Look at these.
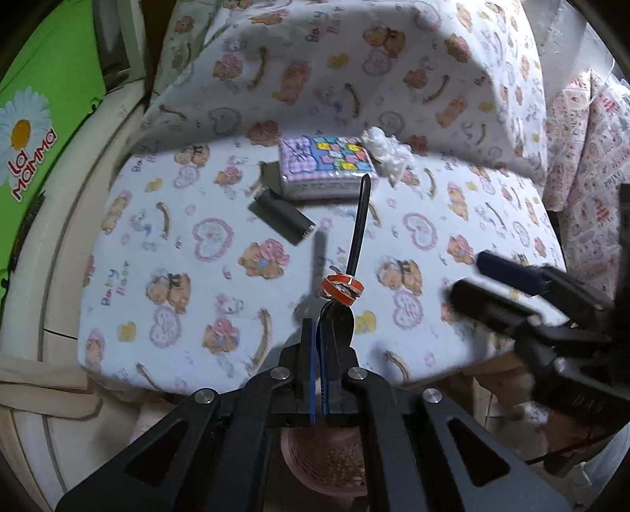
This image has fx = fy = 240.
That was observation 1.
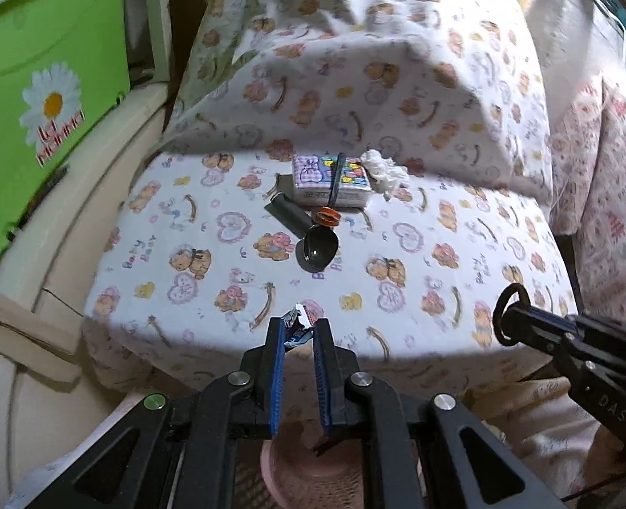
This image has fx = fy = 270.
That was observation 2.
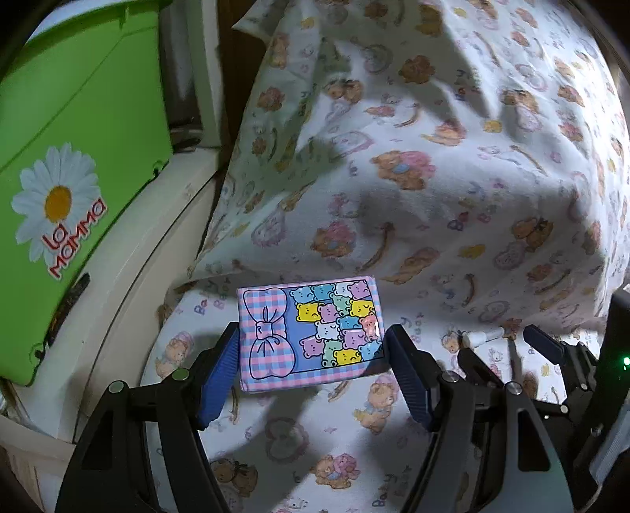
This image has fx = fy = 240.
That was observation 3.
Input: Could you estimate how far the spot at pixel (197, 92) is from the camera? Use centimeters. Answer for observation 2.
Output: roughly 34.8 cm
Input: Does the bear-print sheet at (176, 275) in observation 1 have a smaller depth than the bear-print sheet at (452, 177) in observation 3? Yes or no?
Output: no
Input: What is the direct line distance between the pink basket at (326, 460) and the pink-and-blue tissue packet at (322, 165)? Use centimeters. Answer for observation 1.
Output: roughly 51.1 cm
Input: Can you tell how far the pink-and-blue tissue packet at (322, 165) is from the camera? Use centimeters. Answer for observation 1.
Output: roughly 16.6 cm
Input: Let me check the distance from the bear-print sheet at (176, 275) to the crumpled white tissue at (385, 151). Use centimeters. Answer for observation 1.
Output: roughly 19.6 cm
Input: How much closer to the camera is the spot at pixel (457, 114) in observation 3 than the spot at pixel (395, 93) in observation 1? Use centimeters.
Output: 4.7 cm
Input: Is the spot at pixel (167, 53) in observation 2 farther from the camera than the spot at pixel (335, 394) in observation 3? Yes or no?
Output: yes
